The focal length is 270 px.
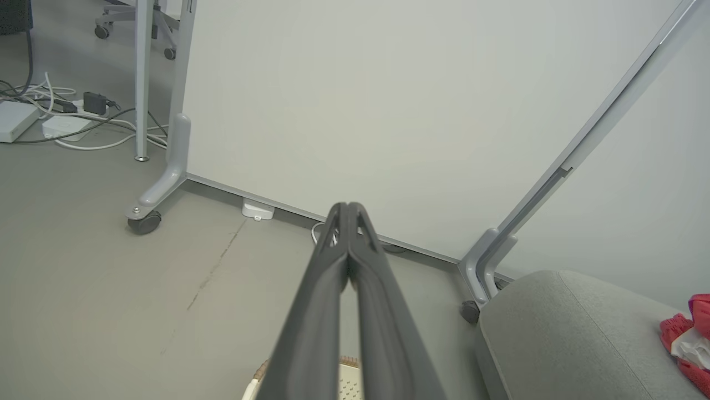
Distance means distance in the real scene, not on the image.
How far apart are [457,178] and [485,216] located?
17.4cm

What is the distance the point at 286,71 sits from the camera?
0.631 meters

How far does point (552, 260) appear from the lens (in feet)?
3.095

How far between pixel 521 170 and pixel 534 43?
0.329 meters

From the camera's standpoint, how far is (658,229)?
857mm

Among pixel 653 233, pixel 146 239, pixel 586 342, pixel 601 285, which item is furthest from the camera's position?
pixel 653 233

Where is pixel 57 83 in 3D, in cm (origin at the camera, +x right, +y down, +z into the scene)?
(-124.5, -45.7, 105.5)

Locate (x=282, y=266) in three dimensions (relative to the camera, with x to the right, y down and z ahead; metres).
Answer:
(-0.196, 0.201, 0.728)

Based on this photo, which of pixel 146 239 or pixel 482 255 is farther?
pixel 482 255

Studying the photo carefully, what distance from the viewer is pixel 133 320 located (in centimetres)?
49.3

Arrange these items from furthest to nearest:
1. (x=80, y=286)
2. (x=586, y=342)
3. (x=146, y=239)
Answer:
(x=146, y=239)
(x=80, y=286)
(x=586, y=342)

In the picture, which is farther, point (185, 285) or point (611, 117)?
point (611, 117)

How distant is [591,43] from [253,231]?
0.974 meters

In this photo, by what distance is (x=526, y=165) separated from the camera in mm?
754

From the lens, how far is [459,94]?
65.6cm

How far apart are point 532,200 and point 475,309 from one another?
0.376 m

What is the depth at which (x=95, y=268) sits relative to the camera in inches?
21.17

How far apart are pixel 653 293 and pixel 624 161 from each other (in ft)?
2.340

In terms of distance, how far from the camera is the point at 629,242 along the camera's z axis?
0.891m

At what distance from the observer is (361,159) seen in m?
0.746

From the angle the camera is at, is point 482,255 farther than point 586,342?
Yes

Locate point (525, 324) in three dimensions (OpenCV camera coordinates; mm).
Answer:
(352, 274, 554)

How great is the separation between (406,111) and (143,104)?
2.510 ft
